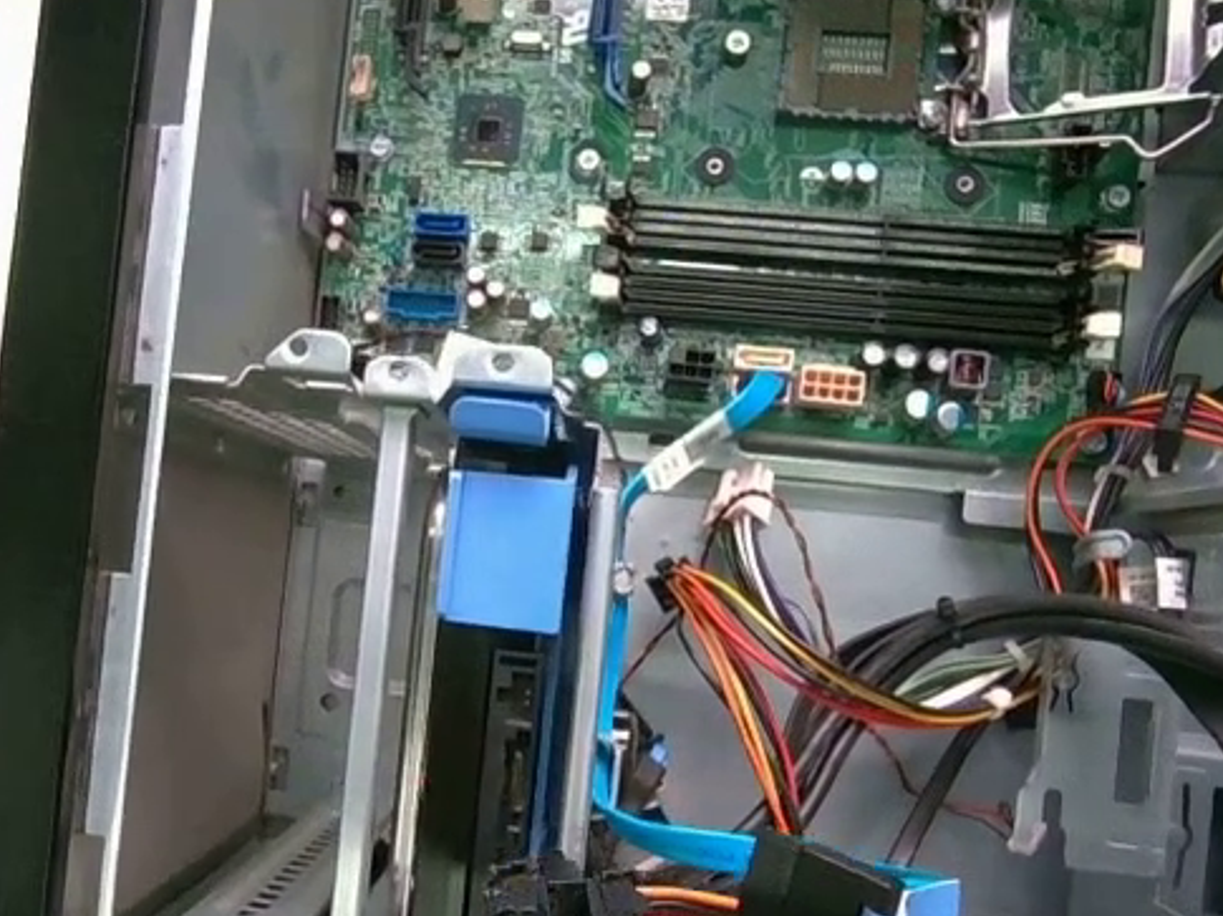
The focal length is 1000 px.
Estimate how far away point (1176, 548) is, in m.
0.26
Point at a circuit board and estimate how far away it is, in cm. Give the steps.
Pixel: (775, 104)
Edges: (341, 139), (1136, 193)
Size in pixels = √((1136 − 341)² + (193 − 139)²) = 797 px
Physical size ≈ 24.8 cm
Distance from the camera = focal length × physical size ÷ size in pixels = 1000 × 24.8 ÷ 797 = 31.1 cm
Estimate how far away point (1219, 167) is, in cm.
30.1
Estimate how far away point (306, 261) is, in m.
0.32
